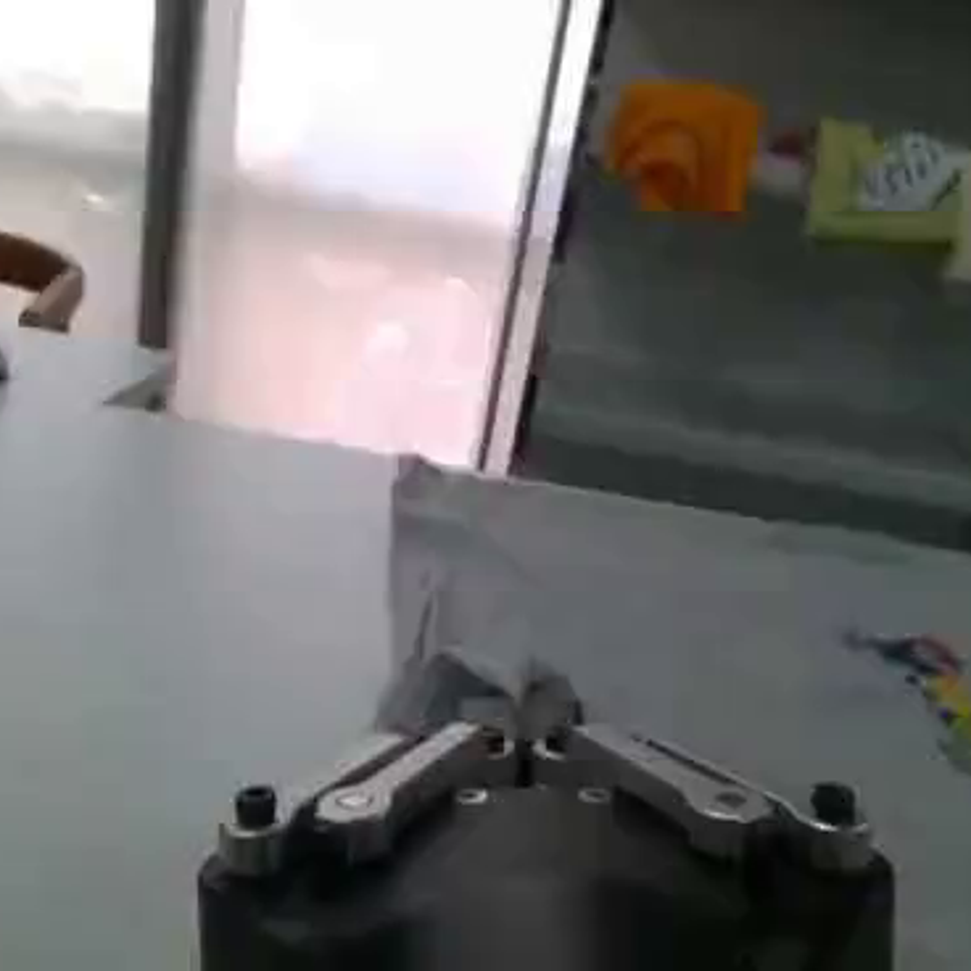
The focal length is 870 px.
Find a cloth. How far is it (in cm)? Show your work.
Position in the image: (687, 125)
Edge pixels: (608, 143), (755, 149)
Span in pixels = √((755 - 608)² + (149 - 143)²) = 147 px
Actual span ≈ 18.0 cm
Depth = focal length × actual span / span in pixels = 870 × 18.0 / 147 = 106.5 cm
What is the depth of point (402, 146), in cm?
160.9
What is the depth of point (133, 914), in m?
0.232
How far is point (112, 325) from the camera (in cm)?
175.6
